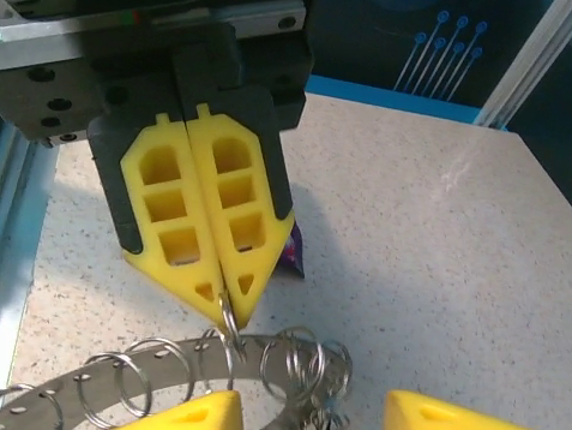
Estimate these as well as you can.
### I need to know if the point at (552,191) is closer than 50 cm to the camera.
no

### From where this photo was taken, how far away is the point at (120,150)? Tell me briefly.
Estimated at 13.2 cm.

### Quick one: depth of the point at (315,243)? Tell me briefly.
Its depth is about 48.4 cm.

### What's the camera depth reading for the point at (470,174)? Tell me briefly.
I'd say 67.5 cm.

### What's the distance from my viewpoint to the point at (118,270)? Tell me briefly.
Roughly 39.4 cm from the viewpoint.

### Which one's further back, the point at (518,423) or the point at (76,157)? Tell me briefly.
It would be the point at (76,157).

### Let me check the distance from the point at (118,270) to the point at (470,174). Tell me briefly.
Best guess: 50.7 cm.

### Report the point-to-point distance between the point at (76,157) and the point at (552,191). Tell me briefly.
Best guess: 66.8 cm.

